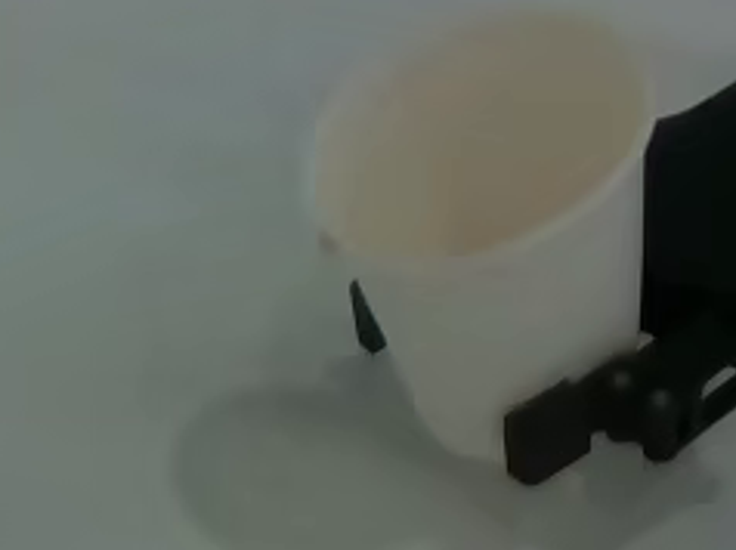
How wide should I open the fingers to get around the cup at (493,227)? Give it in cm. Approx. 6.6 cm
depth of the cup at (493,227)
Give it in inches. Approx. 16.6 in
